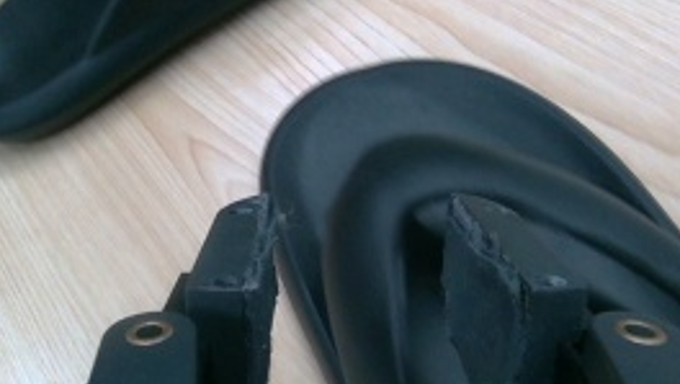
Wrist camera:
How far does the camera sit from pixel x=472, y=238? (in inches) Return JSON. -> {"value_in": 3.6}
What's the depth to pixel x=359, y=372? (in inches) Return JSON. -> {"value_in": 6.6}
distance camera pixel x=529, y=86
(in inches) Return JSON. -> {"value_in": 8.8}
